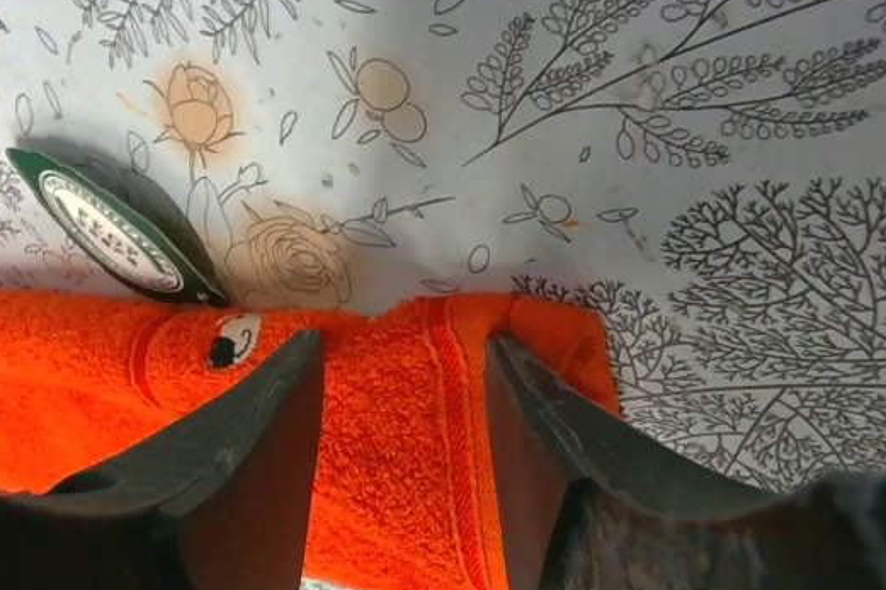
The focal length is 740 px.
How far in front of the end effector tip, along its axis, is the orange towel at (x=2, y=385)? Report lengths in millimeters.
Roughly 38 mm ahead of the tips.
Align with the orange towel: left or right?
Left for the orange towel.
